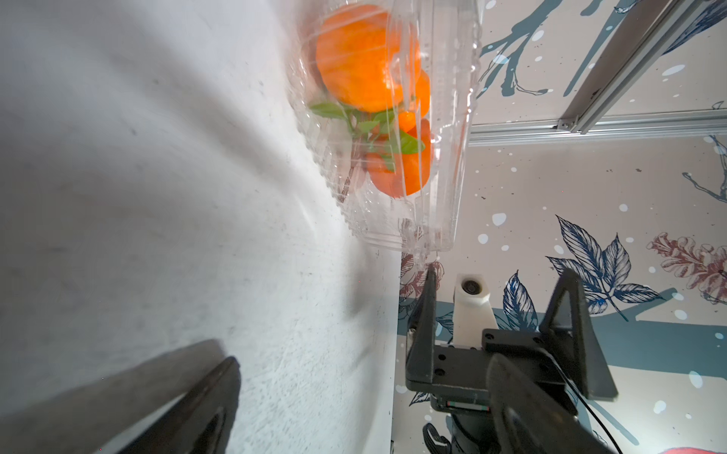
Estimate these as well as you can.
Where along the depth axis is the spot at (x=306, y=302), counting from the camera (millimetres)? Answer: Roughly 159mm.
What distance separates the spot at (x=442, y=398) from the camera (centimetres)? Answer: Roughly 19.4cm.
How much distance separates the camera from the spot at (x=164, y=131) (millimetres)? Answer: Roughly 72mm.
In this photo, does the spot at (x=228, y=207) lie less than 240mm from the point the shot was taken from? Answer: Yes.
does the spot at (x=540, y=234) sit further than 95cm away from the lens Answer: No.
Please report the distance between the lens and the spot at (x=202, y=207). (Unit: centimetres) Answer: Roughly 8.5cm.
